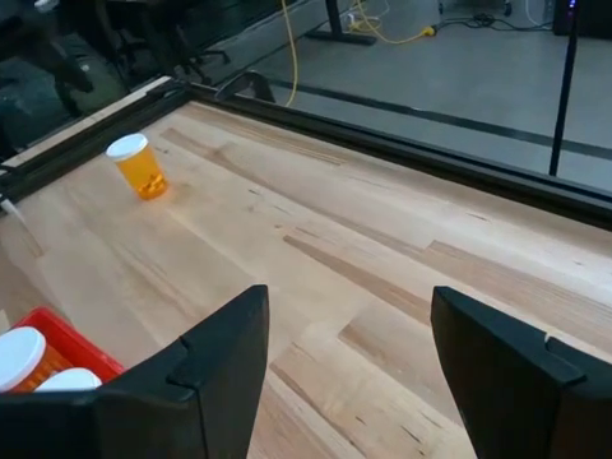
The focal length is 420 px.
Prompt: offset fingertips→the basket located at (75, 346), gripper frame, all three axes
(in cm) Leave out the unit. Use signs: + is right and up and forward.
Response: -16.9, -11.0, +12.9

